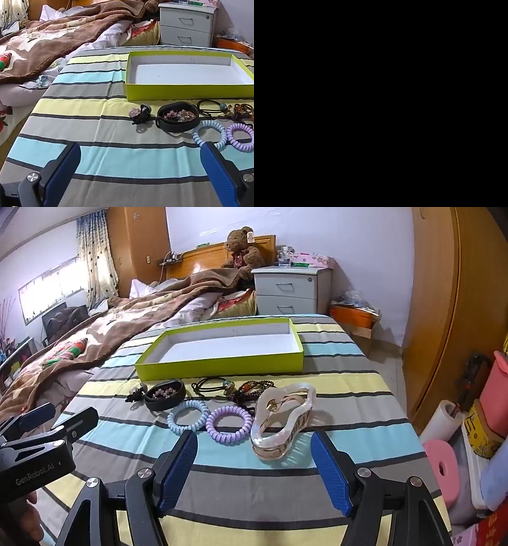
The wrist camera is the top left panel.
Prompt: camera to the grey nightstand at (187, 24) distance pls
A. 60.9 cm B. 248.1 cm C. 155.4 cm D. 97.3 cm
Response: D.

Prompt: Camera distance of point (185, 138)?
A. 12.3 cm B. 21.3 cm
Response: B.

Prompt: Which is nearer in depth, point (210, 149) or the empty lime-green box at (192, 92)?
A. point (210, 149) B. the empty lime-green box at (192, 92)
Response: A.

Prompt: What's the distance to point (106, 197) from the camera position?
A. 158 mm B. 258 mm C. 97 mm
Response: A.

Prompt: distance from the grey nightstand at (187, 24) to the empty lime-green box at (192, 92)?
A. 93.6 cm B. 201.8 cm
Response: A.

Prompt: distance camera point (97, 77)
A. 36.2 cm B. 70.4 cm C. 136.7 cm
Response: A.

